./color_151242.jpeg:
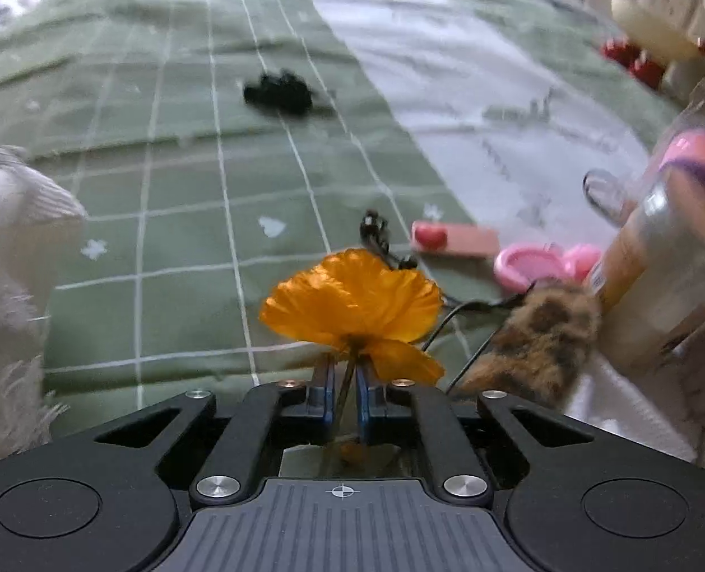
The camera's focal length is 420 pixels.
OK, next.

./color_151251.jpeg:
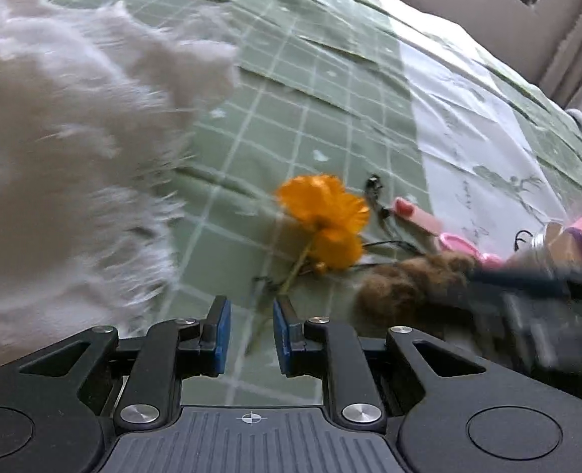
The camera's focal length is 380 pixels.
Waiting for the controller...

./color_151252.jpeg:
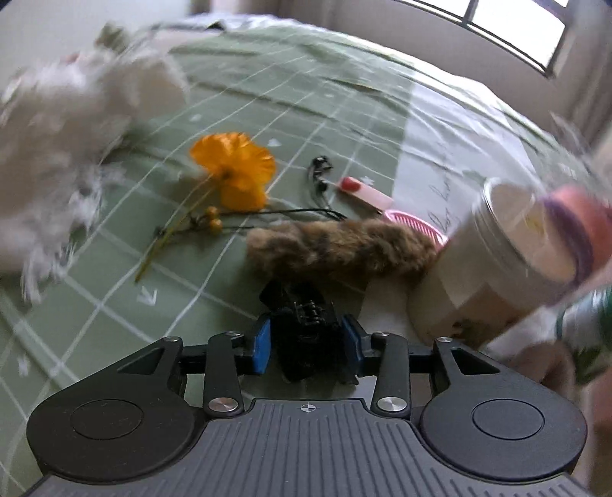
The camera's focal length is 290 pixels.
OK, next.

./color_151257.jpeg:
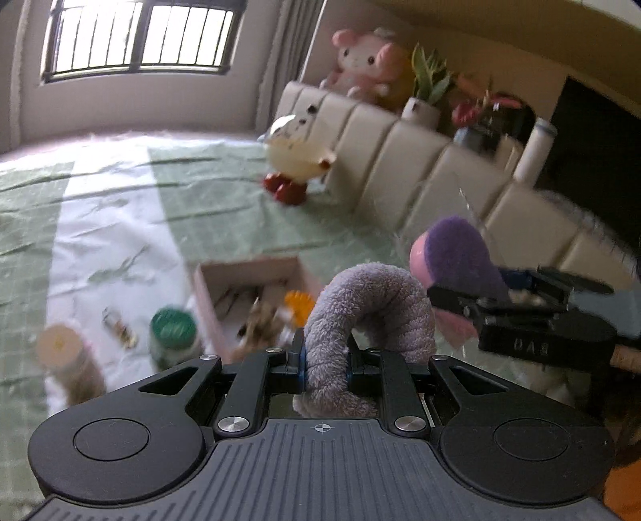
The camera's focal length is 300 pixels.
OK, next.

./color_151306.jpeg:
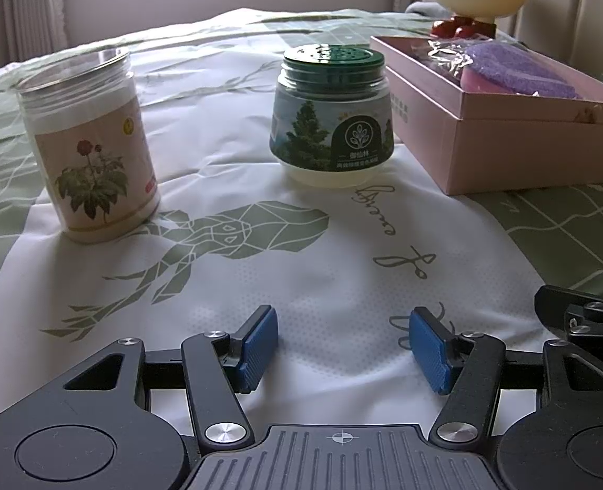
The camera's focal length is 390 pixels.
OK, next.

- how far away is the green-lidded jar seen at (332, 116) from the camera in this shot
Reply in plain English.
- I'd say 0.221 metres.
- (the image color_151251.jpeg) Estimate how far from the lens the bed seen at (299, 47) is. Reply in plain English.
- Approximately 0.476 metres.
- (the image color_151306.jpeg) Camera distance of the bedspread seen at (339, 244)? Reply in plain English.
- Roughly 0.203 metres from the viewpoint.
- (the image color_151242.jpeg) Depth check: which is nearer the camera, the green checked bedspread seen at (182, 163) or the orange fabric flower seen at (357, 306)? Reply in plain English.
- Looks like the orange fabric flower.
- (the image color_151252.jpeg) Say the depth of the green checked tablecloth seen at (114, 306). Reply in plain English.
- About 0.148 metres from the camera.
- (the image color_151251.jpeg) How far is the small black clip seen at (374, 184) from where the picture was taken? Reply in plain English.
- Maybe 0.336 metres.
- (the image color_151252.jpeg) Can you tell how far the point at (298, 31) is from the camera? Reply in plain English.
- 0.725 metres.
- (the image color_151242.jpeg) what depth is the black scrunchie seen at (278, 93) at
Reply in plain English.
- I'd say 0.311 metres.
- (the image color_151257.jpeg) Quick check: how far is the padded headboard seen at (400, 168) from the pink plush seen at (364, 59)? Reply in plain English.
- Around 0.744 metres, point to point.
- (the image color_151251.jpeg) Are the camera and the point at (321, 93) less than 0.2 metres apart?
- No
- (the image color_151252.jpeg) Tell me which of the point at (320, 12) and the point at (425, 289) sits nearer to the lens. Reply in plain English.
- Closer: the point at (425, 289)
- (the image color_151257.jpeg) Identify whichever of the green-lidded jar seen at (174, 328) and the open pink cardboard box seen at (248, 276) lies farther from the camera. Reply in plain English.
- The open pink cardboard box lies farther out.
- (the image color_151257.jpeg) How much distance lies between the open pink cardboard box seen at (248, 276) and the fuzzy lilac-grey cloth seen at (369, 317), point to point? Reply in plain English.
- It comes to 0.441 metres.
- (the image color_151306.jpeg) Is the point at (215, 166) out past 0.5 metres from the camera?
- No
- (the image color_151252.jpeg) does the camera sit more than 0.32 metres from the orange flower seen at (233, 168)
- No
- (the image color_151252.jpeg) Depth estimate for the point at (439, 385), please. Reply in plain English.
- It's roughly 0.072 metres from the lens.
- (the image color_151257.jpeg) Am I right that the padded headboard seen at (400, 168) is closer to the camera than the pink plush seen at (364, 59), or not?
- Yes
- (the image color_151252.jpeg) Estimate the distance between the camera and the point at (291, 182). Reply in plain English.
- The camera is 0.243 metres from the point at (291, 182).
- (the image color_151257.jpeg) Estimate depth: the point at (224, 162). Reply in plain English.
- 1.006 metres from the camera.
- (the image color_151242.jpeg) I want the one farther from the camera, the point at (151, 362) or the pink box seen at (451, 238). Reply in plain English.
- I think the pink box seen at (451, 238).
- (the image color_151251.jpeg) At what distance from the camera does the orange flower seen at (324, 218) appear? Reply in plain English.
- 0.262 metres from the camera.
